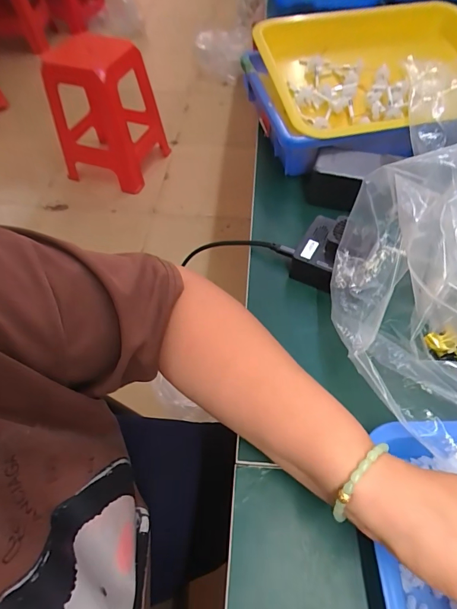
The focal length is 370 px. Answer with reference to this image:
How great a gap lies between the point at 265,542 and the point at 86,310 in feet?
0.680

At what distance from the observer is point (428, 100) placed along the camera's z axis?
428mm

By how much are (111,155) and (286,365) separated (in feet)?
5.051

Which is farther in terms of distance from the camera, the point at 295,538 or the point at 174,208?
the point at 174,208

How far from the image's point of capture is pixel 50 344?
0.728 ft

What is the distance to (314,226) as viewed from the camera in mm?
396

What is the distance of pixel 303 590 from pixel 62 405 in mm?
205

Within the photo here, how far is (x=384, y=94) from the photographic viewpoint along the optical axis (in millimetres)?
482

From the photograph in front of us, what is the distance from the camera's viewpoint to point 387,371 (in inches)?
11.46

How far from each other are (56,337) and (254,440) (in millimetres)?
150

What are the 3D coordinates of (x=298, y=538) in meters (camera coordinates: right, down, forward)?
(0.051, 0.169, 0.265)

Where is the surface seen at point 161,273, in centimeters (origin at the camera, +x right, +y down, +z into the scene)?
(-5.5, -2.5, 29.9)

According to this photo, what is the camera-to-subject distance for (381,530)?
7.80 inches

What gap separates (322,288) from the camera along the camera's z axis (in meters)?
0.382

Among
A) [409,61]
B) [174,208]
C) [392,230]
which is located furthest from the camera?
[174,208]

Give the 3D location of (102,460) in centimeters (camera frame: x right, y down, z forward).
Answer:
(-9.5, 11.8, 27.6)

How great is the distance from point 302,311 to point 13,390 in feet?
0.862

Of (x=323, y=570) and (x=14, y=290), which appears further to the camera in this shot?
(x=323, y=570)

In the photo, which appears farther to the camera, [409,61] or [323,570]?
[409,61]

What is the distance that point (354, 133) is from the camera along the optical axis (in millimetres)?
440

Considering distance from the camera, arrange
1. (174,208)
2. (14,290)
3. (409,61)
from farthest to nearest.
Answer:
(174,208) > (409,61) > (14,290)

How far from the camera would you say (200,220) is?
1.434 metres

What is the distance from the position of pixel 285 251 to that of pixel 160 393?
380 mm
